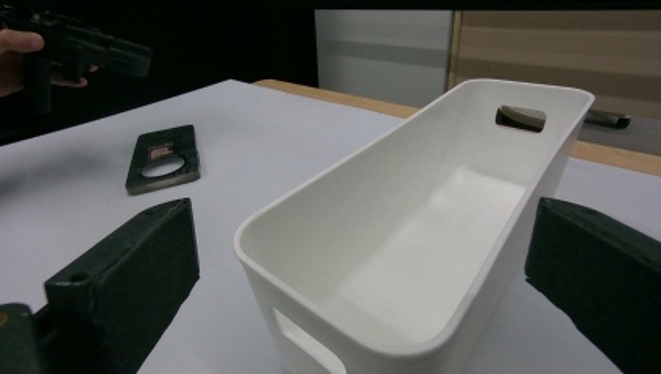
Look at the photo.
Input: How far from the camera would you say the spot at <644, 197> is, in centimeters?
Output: 29.6 centimeters
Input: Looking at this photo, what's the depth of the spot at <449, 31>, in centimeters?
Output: 138.9 centimeters
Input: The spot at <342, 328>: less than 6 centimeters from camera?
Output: no
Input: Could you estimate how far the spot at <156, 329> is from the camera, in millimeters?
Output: 73 millimeters
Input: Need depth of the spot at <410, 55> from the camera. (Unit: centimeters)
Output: 153.1 centimeters
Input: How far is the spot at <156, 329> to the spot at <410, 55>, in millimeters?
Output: 1637 millimeters
